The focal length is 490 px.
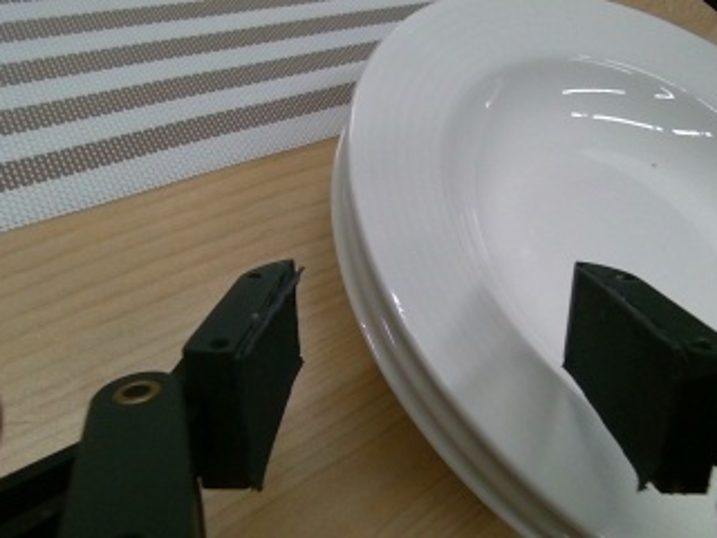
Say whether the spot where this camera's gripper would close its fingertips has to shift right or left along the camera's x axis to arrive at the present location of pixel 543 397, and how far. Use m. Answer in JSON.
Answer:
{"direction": "right", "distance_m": 0.019}

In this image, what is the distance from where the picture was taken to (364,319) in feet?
0.397

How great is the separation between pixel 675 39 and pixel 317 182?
173 mm

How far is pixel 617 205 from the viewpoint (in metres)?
0.187

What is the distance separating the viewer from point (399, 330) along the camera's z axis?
0.365ft

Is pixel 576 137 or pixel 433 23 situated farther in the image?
pixel 576 137

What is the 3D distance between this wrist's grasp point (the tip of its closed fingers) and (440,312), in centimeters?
0.4

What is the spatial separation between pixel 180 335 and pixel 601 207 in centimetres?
15.8

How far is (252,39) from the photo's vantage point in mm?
216

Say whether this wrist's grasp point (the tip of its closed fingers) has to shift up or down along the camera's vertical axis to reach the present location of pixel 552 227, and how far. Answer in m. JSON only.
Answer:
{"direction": "up", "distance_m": 0.023}

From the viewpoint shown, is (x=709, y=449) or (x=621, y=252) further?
(x=621, y=252)

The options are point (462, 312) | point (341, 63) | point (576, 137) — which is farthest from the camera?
point (341, 63)

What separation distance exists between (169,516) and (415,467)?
10.2 cm

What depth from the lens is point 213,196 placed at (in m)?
0.170

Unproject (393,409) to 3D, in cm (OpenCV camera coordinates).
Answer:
(1.1, 4.2, 14.5)

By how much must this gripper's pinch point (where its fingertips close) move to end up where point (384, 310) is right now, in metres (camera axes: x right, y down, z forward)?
(-0.011, 0.002, 0.002)

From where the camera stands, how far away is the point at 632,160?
0.198 metres

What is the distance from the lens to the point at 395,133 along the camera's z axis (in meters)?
0.142

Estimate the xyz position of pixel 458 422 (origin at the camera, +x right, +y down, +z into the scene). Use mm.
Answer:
(22, 34, 105)

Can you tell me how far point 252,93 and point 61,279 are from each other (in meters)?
0.101

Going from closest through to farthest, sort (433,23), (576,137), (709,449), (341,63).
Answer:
1. (709,449)
2. (433,23)
3. (576,137)
4. (341,63)

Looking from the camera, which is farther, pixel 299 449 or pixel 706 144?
pixel 706 144

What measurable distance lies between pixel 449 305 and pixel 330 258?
0.198 ft

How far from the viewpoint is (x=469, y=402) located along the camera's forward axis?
104mm

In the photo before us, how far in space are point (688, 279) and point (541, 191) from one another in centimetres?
6.6

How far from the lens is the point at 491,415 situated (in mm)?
104

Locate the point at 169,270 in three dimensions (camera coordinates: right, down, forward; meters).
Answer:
(-0.057, 0.000, 0.153)
